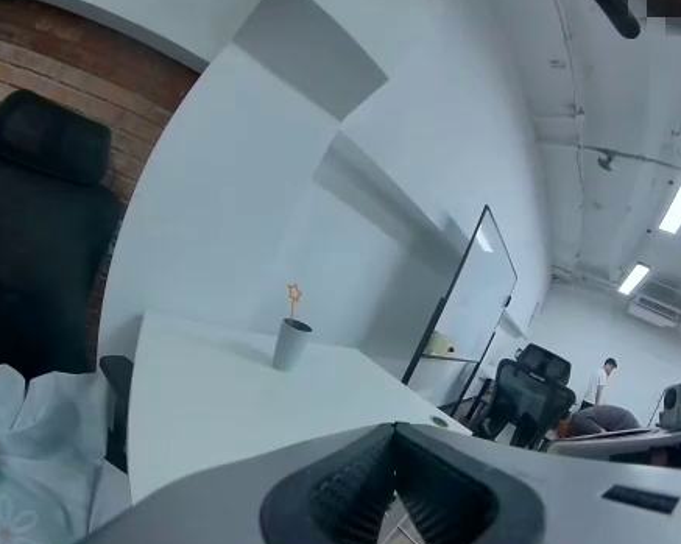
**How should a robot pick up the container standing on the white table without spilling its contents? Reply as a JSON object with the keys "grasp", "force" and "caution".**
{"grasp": "close the jaws around the sides of the container", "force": "gentle", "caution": "keep it upright and avoid hitting what sticks out of the top"}

**Which one is more distant from the lens: the spot at pixel (451, 204) or the spot at pixel (237, 298)?**
spot at pixel (451, 204)

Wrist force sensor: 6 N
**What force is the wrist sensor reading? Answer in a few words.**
6 N

**Which is nearer in depth, the cup seen at (292, 343) or the spot at pixel (332, 328)?**
cup seen at (292, 343)

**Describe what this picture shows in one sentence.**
A wide-angle, tilted view from above a gripper shows a white table in an office-like room with white walls, black chairs, a whiteboard and people in the background.

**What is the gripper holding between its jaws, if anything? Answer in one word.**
Nothing

